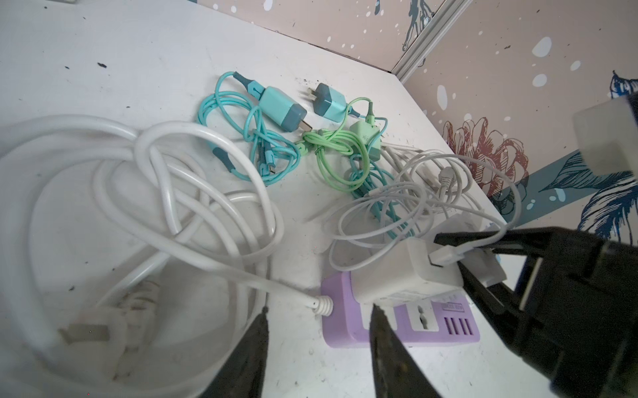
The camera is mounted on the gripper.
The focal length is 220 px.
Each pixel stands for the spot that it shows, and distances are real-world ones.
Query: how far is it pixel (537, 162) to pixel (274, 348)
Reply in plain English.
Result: Somewhere around 64.9 centimetres.
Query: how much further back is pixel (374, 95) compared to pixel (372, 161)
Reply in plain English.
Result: 18.1 centimetres behind.
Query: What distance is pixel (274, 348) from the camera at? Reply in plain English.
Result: Maybe 15.1 centimetres.
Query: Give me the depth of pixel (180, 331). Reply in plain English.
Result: It's roughly 13.1 centimetres from the lens.
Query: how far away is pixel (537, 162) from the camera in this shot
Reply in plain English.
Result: Looks like 50.1 centimetres.
